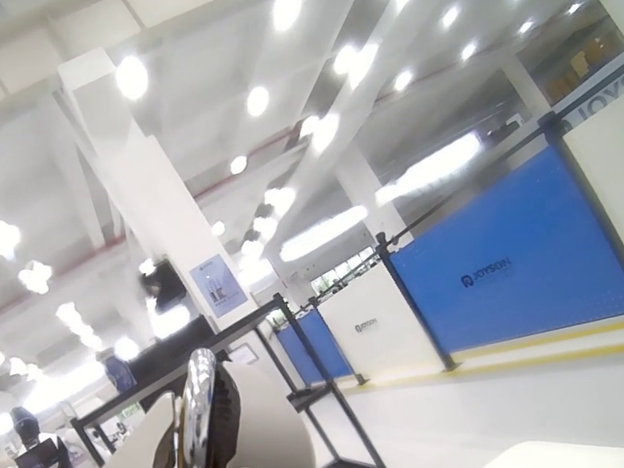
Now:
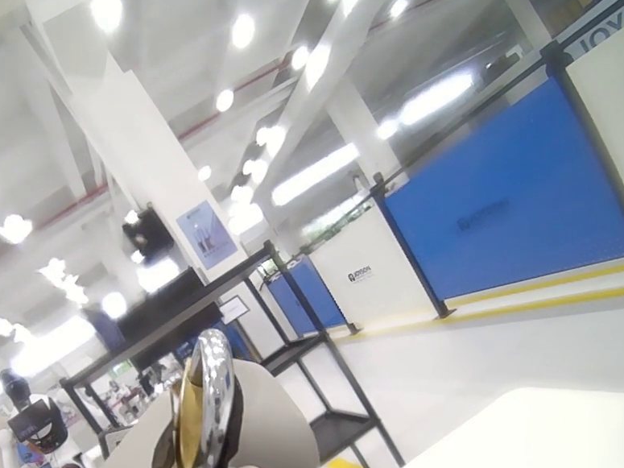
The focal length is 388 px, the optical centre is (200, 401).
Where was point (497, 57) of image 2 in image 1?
[498, 125]
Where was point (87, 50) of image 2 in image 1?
[113, 115]
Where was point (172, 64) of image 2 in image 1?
[191, 130]
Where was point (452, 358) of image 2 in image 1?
[459, 409]
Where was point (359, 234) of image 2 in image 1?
[365, 288]
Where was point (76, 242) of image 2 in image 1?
[92, 288]
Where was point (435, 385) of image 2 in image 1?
[444, 436]
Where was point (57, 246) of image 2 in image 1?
[74, 292]
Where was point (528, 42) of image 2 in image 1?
[528, 111]
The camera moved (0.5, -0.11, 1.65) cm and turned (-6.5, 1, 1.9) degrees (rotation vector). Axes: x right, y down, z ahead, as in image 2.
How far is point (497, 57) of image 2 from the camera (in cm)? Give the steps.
In image 1: (498, 125)
Lens distortion: too large to triangulate
Depth ≈ 444.6 cm
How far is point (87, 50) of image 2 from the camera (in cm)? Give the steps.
In image 1: (113, 115)
Lens distortion: too large to triangulate
Depth ≈ 288.2 cm
